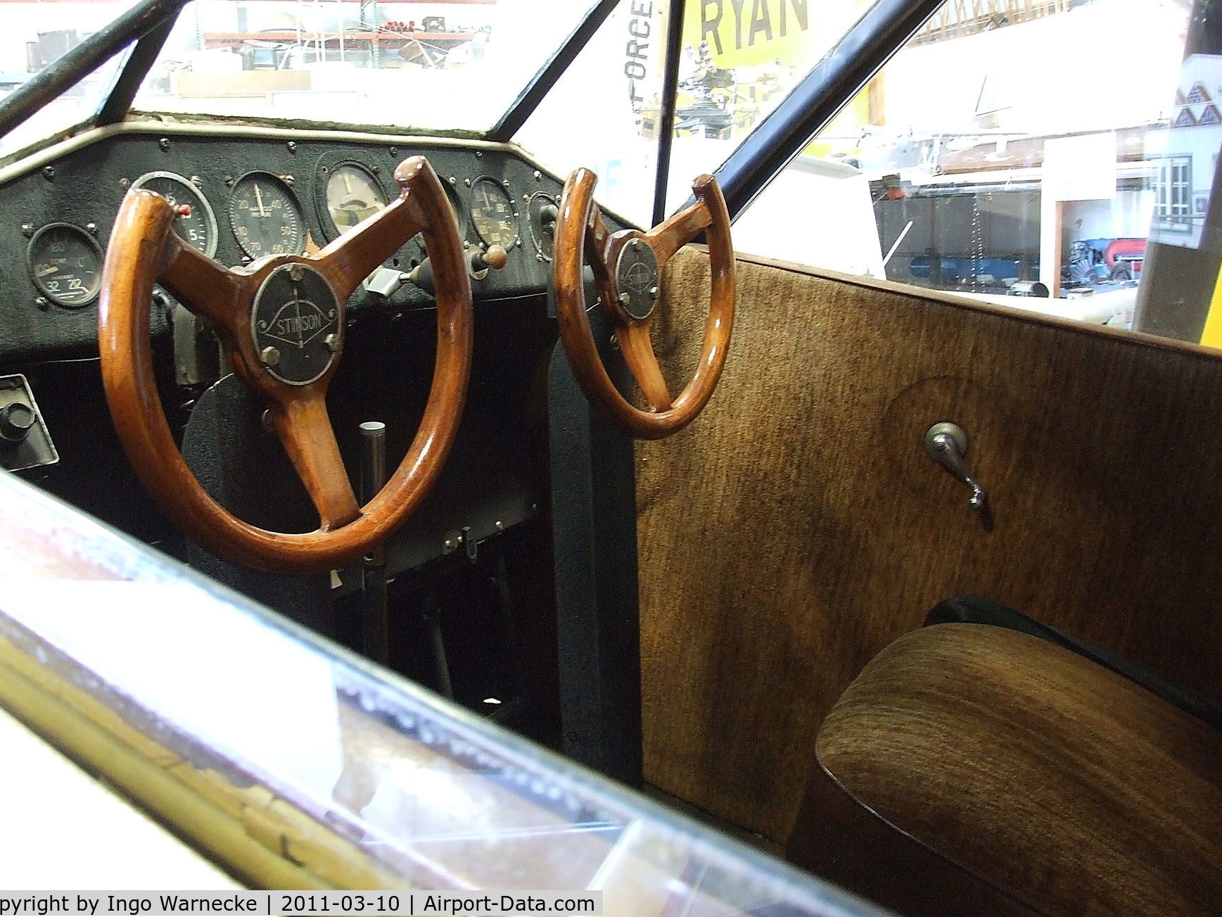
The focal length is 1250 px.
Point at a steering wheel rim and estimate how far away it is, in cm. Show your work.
Position in the image: (284, 371)
Edges: (98, 335), (463, 395)
Apparent size = √((463 − 98)² + (395 − 335)²) = 370 px
True size ≈ 26.0 cm
Distance = focal length × true size / apparent size = 1250 × 26.0 / 370 = 87.8 cm
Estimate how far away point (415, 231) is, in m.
0.96
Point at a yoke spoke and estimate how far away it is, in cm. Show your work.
Position in the image: (316, 455)
Edges: (293, 395), (342, 526)
Apparent size = √((342 − 293)² + (526 − 395)²) = 140 px
True size ≈ 10.0 cm
Distance = focal length × true size / apparent size = 1250 × 10.0 / 140 = 89.3 cm
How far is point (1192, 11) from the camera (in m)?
1.51
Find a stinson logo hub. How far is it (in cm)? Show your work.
Position in the image: (297, 324)
Edges: (294, 263), (300, 385)
Apparent size = √((300 − 294)² + (385 − 263)²) = 122 px
True size ≈ 8.7 cm
Distance = focal length × true size / apparent size = 1250 × 8.7 / 122 = 89.1 cm
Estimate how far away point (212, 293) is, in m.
0.84
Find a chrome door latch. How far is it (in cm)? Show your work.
Position in the image: (955, 459)
Edges: (936, 424), (988, 516)
Apparent size = √((988 − 936)² + (516 − 424)²) = 106 px
True size ≈ 10.3 cm
Distance = focal length × true size / apparent size = 1250 × 10.3 / 106 = 121.5 cm
